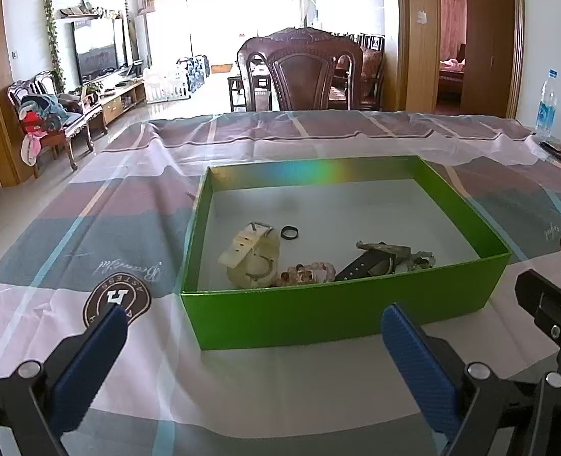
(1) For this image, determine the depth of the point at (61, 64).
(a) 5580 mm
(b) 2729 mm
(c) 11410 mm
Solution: (b)
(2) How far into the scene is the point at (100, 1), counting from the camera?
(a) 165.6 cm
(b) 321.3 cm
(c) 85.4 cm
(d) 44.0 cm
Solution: (b)
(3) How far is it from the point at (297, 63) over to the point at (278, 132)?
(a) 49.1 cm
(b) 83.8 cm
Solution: (a)
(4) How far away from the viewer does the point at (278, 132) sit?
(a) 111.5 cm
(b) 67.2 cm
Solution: (b)
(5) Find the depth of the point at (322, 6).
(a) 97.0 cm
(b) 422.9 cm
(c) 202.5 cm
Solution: (b)
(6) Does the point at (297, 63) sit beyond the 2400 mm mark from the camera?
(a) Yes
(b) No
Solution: (b)
